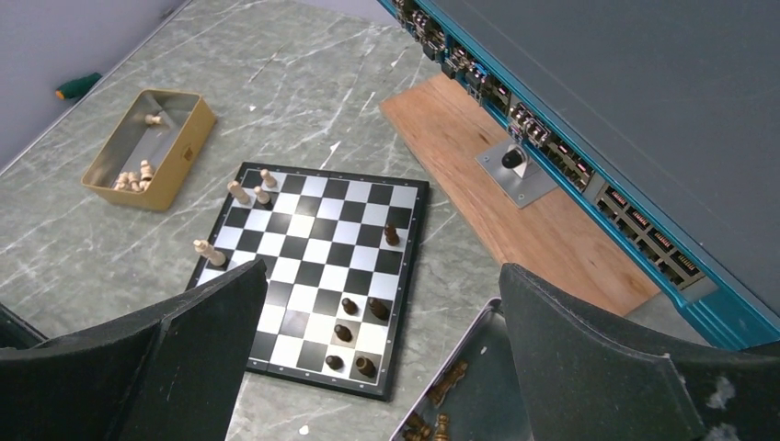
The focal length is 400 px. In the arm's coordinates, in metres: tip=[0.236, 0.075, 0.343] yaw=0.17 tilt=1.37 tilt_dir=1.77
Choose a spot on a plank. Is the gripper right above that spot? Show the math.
Plank: pixel (545, 236)
Going straight down, the gripper lands at: (431, 378)
Error right in the image: about 0.149 m
Error up in the image: about 0.161 m
Image right, in the arm's axes = (cos(yaw), sin(yaw)) = (cos(0.17), sin(0.17)) = (0.986, 0.169)
Image up, in the arm's axes = (-sin(yaw), cos(yaw)) = (-0.169, 0.986)
Move = error right * image right + error up * image up = 0.149 * (0.986, 0.169) + 0.161 * (-0.169, 0.986) = (0.120, 0.184) m
Goal = tip + move = (0.236, 0.075) + (0.120, 0.184) = (0.356, 0.259) m
Length of the move = sqrt(0.120^2 + 0.184^2) = 0.220 m
Lined up (within 0.02 m)? 0.220 >= 0.02, so no
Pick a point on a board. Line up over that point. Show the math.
Board: pixel (315, 233)
Going straight down, the gripper lands at: (431, 378)
Error right in the image: about -0.144 m
Error up in the image: about 0.178 m
Image right, in the arm's axes = (cos(yaw), sin(yaw)) = (cos(0.17), sin(0.17)) = (0.986, 0.169)
Image up, in the arm's axes = (-sin(yaw), cos(yaw)) = (-0.169, 0.986)
Move = error right * image right + error up * image up = -0.144 * (0.986, 0.169) + 0.178 * (-0.169, 0.986) = (-0.172, 0.151) m
Goal = tip + move = (0.236, 0.075) + (-0.172, 0.151) = (0.064, 0.226) m
Length of the move = sqrt((-0.172)^2 + 0.151^2) = 0.229 m
Lined up already (within 0.02 m)? 0.229 >= 0.02, so no
